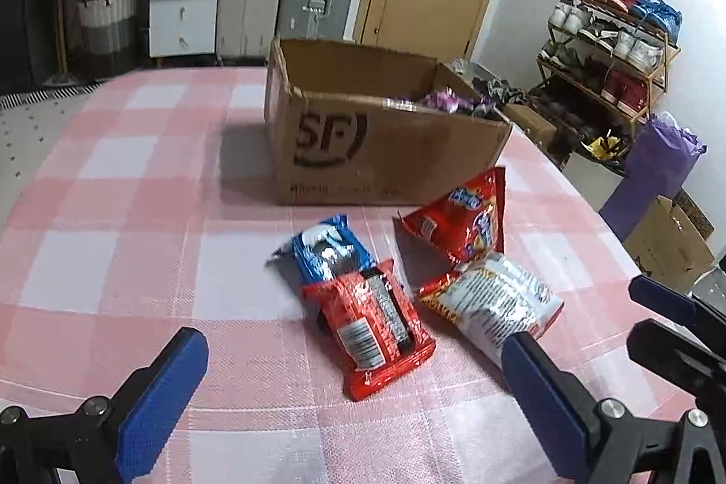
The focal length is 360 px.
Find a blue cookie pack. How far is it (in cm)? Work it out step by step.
Pixel: (327, 249)
Edge pixels: (297, 267), (357, 239)
Size in the image = √((357 - 297)² + (267 - 239)²) = 66 px
True size ≈ 4.8 cm
Distance = focal length × true size / size in the image = 360 × 4.8 / 66 = 26.2 cm
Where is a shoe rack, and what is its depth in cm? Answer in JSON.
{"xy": [612, 47], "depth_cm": 113.3}
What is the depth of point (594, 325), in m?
0.279
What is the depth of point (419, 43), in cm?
239.7
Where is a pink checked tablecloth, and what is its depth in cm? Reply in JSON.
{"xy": [135, 214], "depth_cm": 27.6}
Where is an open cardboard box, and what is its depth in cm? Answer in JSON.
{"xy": [388, 145], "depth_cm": 28.8}
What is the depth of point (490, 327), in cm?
22.0
